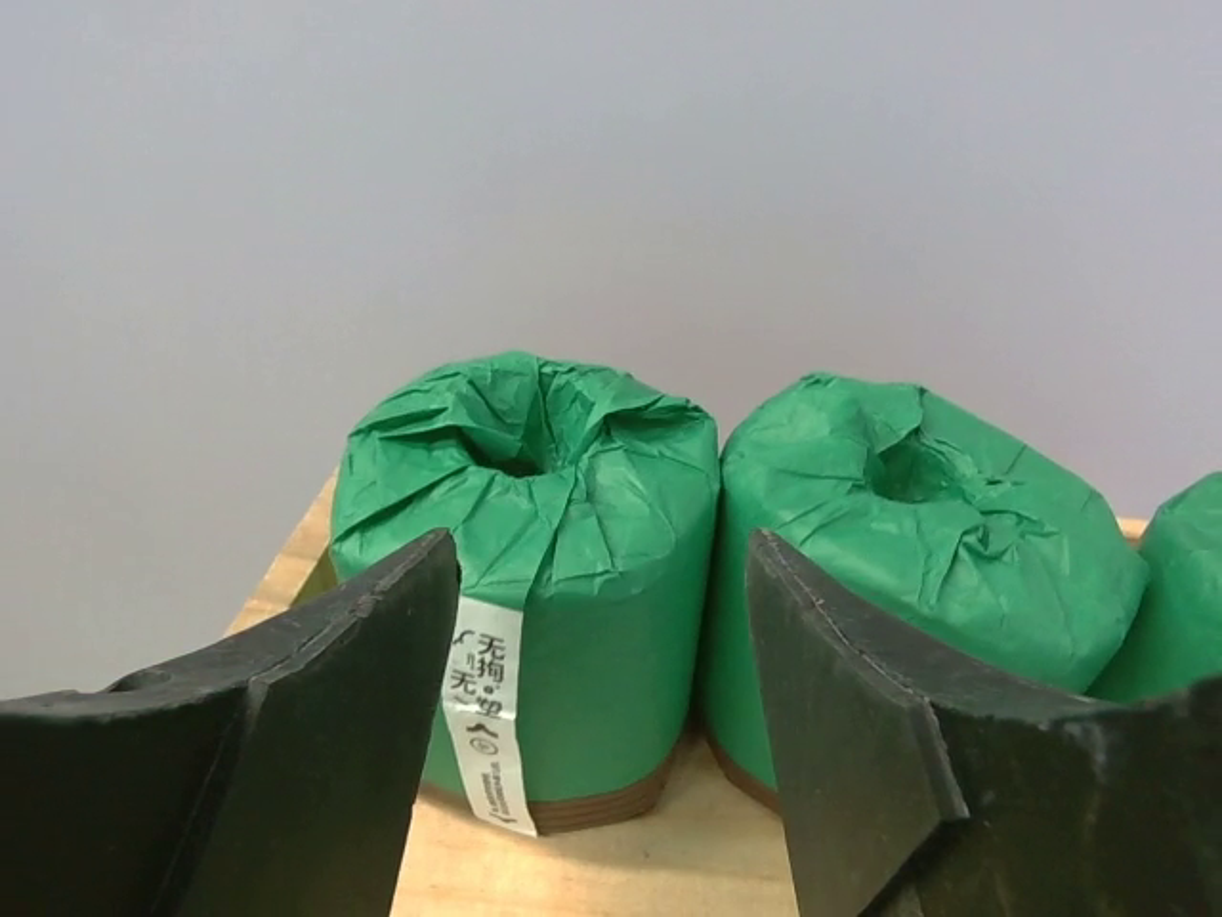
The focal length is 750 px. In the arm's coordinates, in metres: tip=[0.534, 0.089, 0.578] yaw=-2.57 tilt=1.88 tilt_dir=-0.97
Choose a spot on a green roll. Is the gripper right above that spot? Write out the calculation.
Green roll: pixel (569, 476)
Going straight down, the gripper lands at: (580, 894)
Error right in the picture ~ -0.009 m
Error up in the picture ~ 0.047 m
Picture right, in the arm's axes = (cos(yaw), sin(yaw)) = (cos(-2.57), sin(-2.57)) = (-0.841, -0.541)
Picture up, in the arm's axes = (-sin(yaw), cos(yaw)) = (0.541, -0.841)
Move = error right * picture right + error up * picture up = -0.009 * (-0.841, -0.541) + 0.047 * (0.541, -0.841) = (0.033, -0.035) m
Goal = tip + move = (0.534, 0.089) + (0.033, -0.035) = (0.567, 0.054) m
Length of the move = sqrt(0.033**2 + (-0.035)**2) = 0.048 m
Lined up (within 0.02 m)? 0.048 >= 0.02, so no
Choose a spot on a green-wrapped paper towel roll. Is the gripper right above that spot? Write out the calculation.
Green-wrapped paper towel roll: pixel (940, 516)
Going straight down, the gripper lands at: (580, 894)
Error right in the picture ~ 0.086 m
Error up in the picture ~ 0.037 m
Picture right, in the arm's axes = (cos(yaw), sin(yaw)) = (cos(-2.57), sin(-2.57)) = (-0.841, -0.541)
Picture up, in the arm's axes = (-sin(yaw), cos(yaw)) = (0.541, -0.841)
Move = error right * picture right + error up * picture up = 0.086 * (-0.841, -0.541) + 0.037 * (0.541, -0.841) = (-0.052, -0.078) m
Goal = tip + move = (0.534, 0.089) + (-0.052, -0.078) = (0.482, 0.011) m
Length of the move = sqrt((-0.052)**2 + (-0.078)**2) = 0.094 m
Lined up (within 0.02 m)? 0.094 >= 0.02, so no
